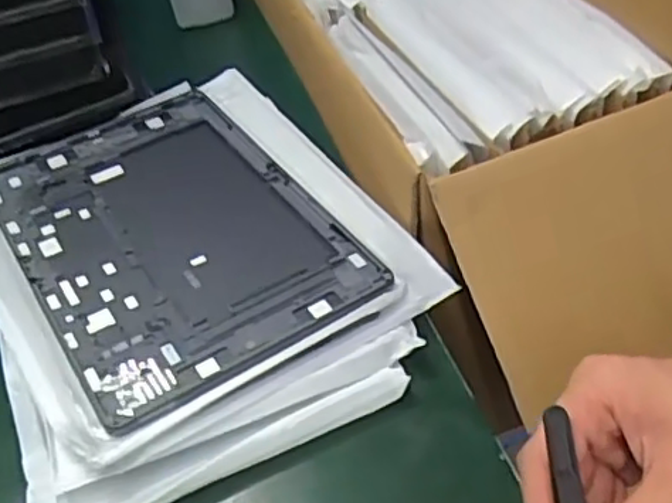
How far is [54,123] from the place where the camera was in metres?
0.586

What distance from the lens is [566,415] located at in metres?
0.305

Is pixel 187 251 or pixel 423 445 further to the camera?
pixel 187 251

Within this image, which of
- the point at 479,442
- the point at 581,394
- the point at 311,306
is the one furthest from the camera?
the point at 311,306

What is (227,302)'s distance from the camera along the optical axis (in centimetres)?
43.0

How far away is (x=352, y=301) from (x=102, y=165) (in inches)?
8.78

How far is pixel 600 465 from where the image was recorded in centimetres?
32.3

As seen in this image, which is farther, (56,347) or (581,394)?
(56,347)

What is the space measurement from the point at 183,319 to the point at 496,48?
0.953ft

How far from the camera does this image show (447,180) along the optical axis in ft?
1.441

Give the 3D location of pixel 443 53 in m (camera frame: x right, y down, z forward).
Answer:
(0.076, -0.140, 0.564)

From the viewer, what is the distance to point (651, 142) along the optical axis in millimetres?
439

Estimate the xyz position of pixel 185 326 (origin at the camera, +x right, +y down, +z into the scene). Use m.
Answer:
(-0.080, 0.040, 0.421)

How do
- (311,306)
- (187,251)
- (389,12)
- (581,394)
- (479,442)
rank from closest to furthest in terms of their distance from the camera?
(581,394), (479,442), (311,306), (187,251), (389,12)

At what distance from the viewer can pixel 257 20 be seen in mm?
730

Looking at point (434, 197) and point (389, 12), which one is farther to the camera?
point (389, 12)

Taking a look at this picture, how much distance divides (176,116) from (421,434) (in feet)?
1.003

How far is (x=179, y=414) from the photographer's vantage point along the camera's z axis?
377 mm

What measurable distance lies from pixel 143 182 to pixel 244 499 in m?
0.239

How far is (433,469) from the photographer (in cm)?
37.7

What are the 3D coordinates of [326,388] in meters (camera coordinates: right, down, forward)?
(-0.005, 0.071, 0.407)

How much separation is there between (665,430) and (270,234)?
0.258 meters

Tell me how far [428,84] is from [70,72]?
0.252 metres
